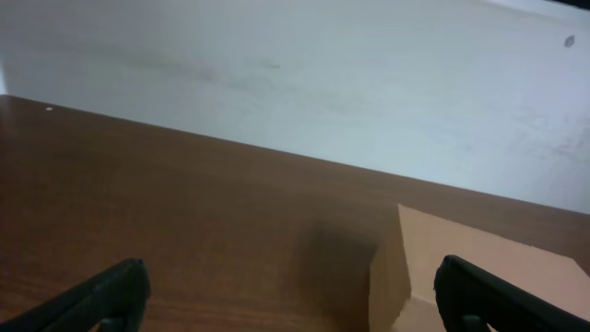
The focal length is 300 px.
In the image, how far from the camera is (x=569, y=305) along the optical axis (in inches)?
10.06

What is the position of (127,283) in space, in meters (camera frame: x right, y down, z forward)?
(-0.048, 0.033, 0.085)

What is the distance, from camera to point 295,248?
394 millimetres

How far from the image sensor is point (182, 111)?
0.610 meters

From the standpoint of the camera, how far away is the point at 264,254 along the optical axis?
0.372 metres

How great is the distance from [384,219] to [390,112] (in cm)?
22.8

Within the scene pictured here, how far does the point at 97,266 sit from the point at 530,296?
35.9cm

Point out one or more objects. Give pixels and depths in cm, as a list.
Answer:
- white wall (295,74): 57.7 cm

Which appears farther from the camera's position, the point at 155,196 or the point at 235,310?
the point at 155,196

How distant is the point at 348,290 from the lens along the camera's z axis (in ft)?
1.156

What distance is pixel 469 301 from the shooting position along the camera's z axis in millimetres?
78

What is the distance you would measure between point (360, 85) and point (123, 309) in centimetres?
56.7

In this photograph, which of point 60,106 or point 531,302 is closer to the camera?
point 531,302

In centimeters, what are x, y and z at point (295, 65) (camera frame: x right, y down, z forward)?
(-0.2, -19.2, 56.9)

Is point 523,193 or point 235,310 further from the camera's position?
point 523,193

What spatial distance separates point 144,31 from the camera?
0.544 m

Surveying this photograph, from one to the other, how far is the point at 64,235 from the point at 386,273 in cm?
35.4

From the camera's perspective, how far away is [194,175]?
19.32 inches
